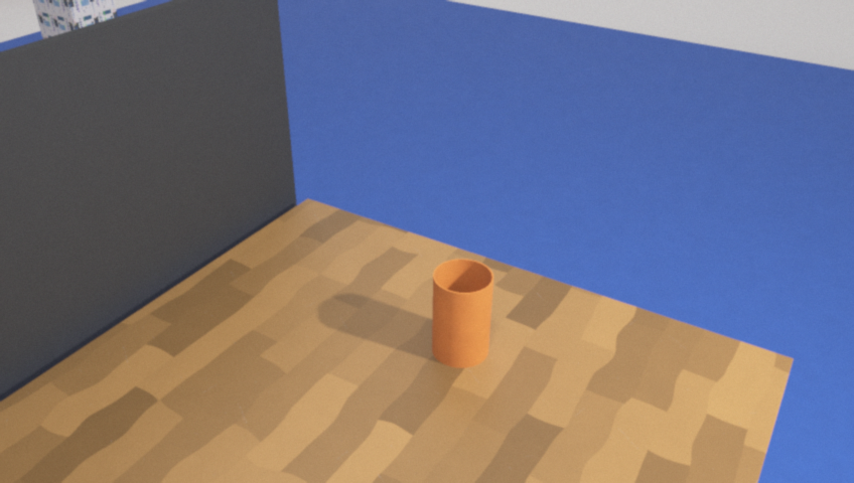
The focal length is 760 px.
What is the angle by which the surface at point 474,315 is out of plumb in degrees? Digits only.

0

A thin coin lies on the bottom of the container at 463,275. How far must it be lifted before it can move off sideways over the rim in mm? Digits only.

127

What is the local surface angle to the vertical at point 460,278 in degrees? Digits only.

0

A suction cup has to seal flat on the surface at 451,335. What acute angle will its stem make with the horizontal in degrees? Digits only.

0

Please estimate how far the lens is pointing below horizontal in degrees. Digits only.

33

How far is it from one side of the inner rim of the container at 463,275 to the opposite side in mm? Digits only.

79

